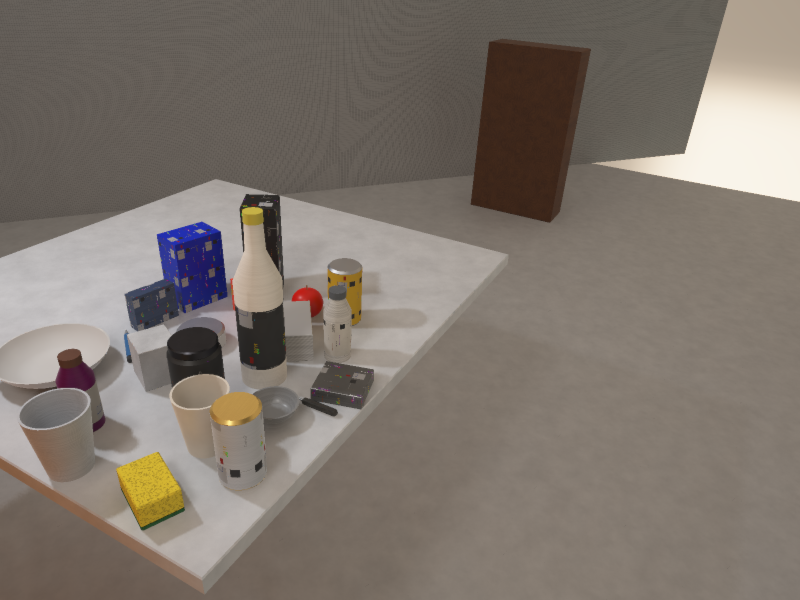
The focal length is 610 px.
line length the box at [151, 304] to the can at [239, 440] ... 0.48 meters.
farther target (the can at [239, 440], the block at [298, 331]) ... The block.
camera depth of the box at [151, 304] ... 1.14 meters.
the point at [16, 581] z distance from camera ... 1.53 meters.
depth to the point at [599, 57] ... 4.55 meters.
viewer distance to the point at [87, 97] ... 3.28 meters.
